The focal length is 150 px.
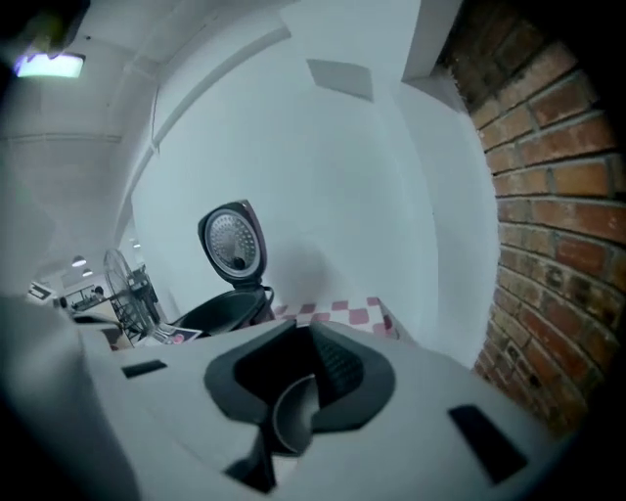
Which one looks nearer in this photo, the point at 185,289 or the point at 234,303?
the point at 234,303

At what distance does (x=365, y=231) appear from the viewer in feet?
1.620

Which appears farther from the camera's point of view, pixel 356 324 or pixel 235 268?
pixel 235 268

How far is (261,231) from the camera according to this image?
0.414m

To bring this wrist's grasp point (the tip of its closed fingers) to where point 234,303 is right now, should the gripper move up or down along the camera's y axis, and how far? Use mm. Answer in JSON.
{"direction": "down", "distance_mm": 128}

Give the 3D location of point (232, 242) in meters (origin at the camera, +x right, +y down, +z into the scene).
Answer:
(-0.245, -0.028, 0.455)

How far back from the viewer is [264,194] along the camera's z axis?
0.573 m

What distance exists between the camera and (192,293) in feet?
3.020

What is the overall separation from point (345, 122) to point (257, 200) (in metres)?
0.452

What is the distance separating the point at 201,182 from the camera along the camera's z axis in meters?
0.664

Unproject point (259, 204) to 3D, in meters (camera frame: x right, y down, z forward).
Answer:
(-0.198, -0.192, 0.589)

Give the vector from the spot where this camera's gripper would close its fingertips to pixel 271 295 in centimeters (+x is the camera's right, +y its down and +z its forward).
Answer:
(-10.4, 8.5, 33.8)

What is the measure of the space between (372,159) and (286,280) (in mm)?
569

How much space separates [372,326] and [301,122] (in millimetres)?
752

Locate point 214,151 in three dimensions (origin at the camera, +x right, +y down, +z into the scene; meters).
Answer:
(-0.471, -0.510, 0.599)

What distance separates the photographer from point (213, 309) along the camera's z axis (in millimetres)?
443

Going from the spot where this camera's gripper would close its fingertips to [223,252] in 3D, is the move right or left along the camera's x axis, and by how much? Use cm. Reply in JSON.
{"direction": "left", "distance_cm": 28.6}

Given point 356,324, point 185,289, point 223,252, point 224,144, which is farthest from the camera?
point 185,289

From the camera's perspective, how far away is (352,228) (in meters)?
0.506

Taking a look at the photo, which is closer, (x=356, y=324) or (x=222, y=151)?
(x=356, y=324)

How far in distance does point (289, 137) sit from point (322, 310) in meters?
0.690

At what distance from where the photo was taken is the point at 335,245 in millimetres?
538

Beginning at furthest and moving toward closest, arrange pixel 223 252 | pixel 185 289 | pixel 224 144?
pixel 185 289 > pixel 224 144 > pixel 223 252

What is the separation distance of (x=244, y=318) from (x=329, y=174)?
20.00 inches

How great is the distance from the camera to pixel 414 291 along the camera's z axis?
0.475 m

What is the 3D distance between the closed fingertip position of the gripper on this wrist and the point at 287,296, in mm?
565

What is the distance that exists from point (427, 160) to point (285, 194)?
471mm
